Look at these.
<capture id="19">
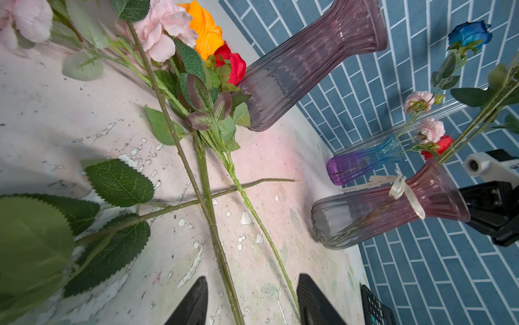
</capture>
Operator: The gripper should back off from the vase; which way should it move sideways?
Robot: left
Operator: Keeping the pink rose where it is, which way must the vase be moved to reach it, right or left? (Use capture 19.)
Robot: left
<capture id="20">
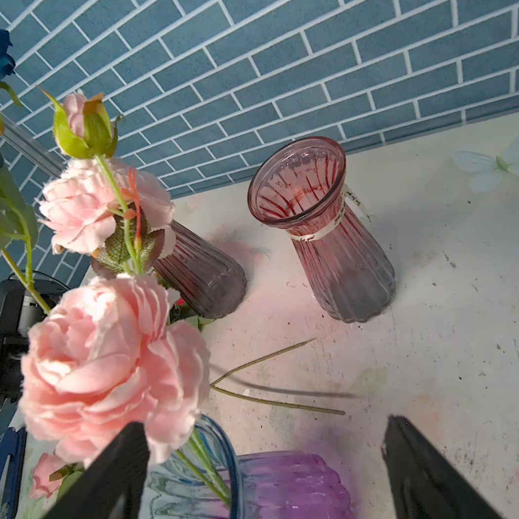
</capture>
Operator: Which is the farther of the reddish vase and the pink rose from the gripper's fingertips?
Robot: the reddish vase
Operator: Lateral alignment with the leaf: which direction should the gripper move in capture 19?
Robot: left
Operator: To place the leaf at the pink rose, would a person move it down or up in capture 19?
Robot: up
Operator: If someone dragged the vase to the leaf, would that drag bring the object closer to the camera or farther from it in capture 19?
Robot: closer
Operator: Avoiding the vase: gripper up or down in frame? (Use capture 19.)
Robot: down
